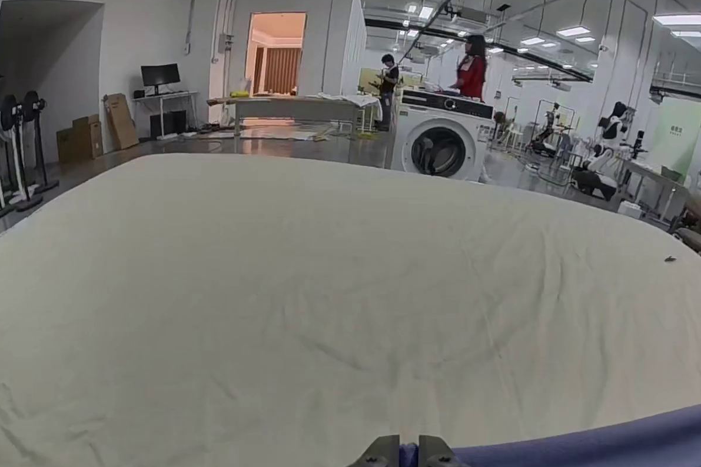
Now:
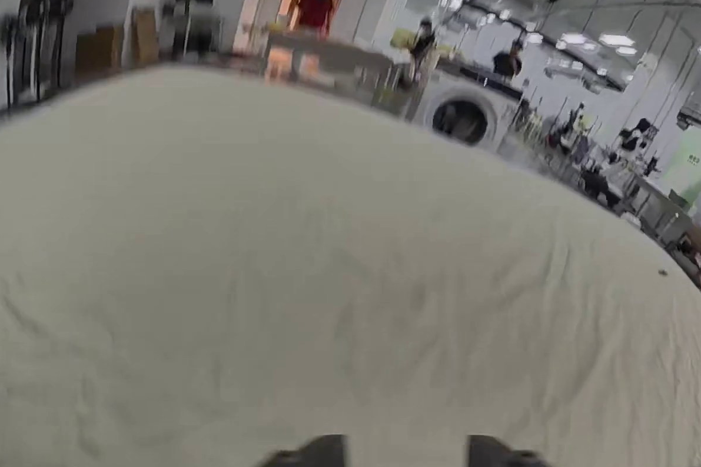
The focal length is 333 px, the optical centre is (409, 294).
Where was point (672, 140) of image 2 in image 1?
[651, 117]
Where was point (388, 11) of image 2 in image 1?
[349, 55]
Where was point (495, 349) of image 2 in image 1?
[485, 407]
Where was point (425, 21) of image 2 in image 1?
[386, 57]
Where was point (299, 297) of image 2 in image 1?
[269, 392]
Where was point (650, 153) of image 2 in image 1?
[633, 135]
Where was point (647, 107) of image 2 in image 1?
[618, 91]
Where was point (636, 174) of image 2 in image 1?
[624, 160]
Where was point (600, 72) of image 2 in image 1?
[565, 68]
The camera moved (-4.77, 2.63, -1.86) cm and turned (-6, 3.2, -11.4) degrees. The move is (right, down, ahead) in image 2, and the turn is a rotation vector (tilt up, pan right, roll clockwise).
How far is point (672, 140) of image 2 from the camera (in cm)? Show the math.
Same point in image 1: (651, 117)
Lens distortion: too large to triangulate
Estimated depth ≈ 535.7 cm
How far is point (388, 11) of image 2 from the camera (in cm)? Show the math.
Same point in image 1: (349, 55)
Lens distortion: too large to triangulate
Estimated depth ≈ 505.2 cm
